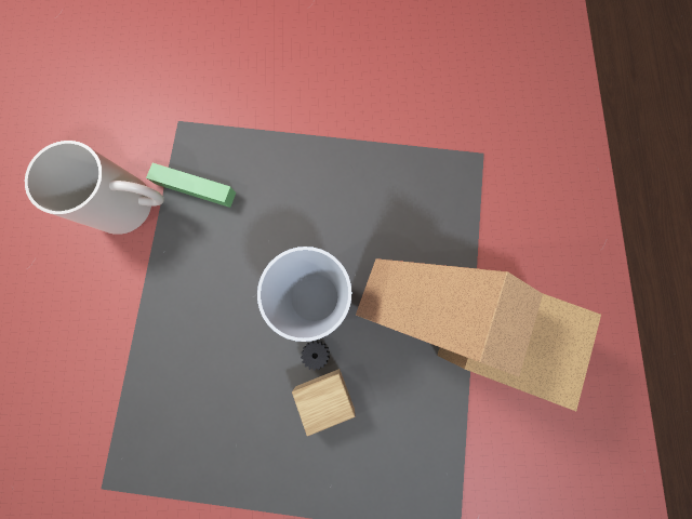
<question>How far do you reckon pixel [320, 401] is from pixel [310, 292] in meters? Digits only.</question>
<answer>0.12</answer>
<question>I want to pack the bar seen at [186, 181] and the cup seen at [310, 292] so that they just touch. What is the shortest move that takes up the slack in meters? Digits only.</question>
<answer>0.12</answer>
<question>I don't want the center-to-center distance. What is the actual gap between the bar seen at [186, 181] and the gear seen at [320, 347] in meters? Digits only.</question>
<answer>0.19</answer>
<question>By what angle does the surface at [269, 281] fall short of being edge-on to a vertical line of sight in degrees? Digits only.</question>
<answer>9</answer>
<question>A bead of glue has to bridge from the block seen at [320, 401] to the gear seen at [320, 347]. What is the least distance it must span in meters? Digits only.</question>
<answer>0.01</answer>
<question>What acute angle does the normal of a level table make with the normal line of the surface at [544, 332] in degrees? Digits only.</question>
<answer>0</answer>
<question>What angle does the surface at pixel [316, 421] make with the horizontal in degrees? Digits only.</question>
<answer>0</answer>
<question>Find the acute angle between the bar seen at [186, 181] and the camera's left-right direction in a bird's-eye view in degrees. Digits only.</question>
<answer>18</answer>
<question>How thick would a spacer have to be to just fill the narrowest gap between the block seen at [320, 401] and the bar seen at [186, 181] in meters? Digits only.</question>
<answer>0.23</answer>
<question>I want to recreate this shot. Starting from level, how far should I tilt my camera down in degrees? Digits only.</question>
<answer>81</answer>
